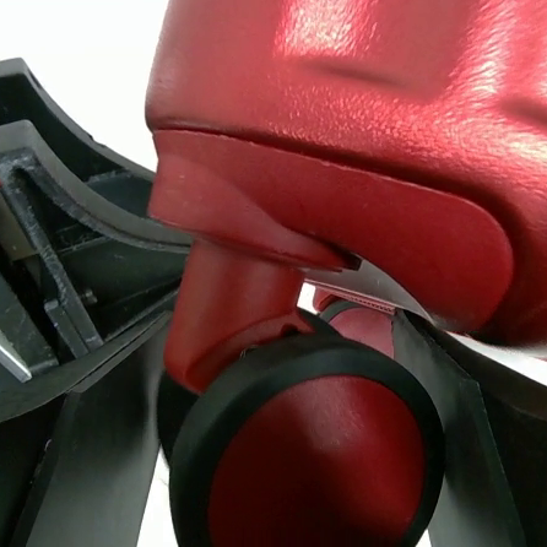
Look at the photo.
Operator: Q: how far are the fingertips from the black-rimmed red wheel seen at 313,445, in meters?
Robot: 0.062
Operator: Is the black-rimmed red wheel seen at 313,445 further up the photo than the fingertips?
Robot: no
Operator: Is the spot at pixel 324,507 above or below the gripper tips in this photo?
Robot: below
